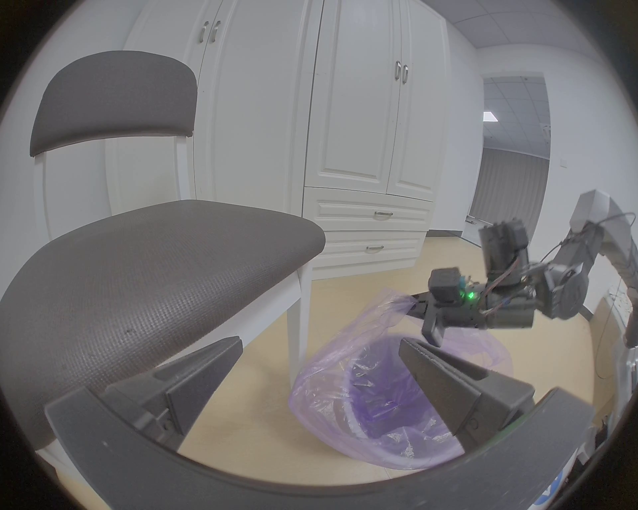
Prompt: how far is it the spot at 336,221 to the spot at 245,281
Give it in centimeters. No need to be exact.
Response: 68 cm

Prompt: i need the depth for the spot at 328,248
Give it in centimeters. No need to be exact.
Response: 81 cm

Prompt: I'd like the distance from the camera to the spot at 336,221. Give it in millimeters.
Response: 742 mm

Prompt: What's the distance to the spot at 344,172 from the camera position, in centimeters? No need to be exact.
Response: 65 cm

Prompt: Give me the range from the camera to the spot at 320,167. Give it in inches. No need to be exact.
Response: 24 in

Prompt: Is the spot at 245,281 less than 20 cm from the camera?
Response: yes

